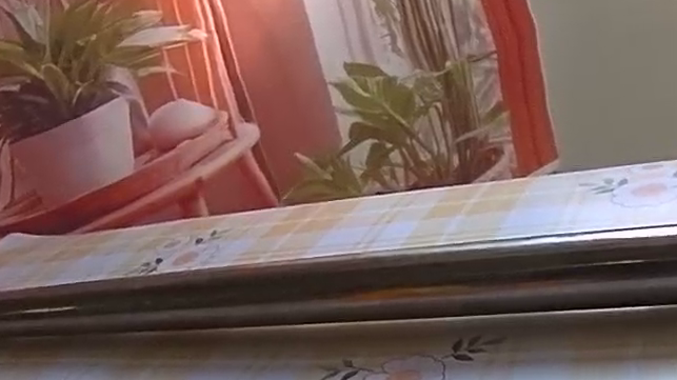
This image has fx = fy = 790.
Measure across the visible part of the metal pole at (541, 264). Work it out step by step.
Actual size ~ 2.7 cm
Endpoints: (540, 236), (545, 311)
Size in the image = sqrt((545 - 540)**2 + (311 - 236)**2) = 75 px
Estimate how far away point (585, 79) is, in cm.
130.0
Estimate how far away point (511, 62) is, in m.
1.151
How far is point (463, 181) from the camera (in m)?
1.131
